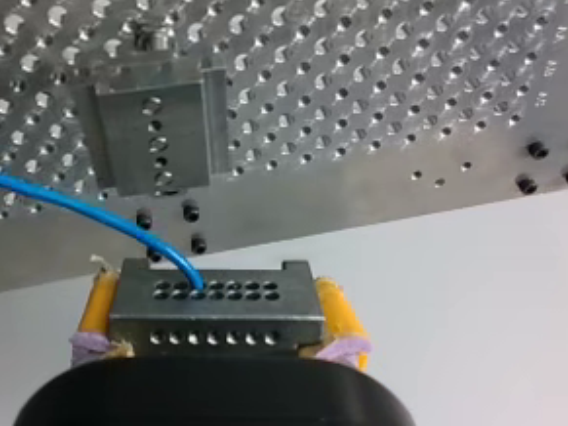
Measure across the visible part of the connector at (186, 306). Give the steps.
Physical size: about 4.0 cm
Opposite edges: (112, 306), (321, 306)
Size in the image = 321 - 112 = 209 px
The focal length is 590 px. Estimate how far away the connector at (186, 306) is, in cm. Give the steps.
Distance from the camera = focal length * physical size / size in the image = 590 * 4.0 / 209 = 11.3 cm
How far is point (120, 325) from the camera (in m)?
0.112
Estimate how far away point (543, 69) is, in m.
0.314
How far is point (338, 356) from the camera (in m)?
0.114
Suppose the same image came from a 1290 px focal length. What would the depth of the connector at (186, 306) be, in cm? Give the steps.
Distance from the camera = focal length * physical size / size in the image = 1290 * 4.0 / 209 = 24.7 cm
